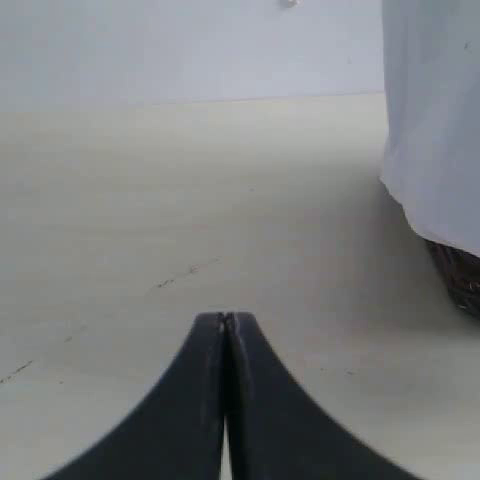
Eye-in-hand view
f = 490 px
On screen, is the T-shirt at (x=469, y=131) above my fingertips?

yes

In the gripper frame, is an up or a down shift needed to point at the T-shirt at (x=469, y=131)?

up

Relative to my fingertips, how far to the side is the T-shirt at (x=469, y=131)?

right: 13.0 cm

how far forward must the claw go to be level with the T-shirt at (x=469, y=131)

16.4 cm

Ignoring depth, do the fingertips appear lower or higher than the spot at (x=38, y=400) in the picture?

higher

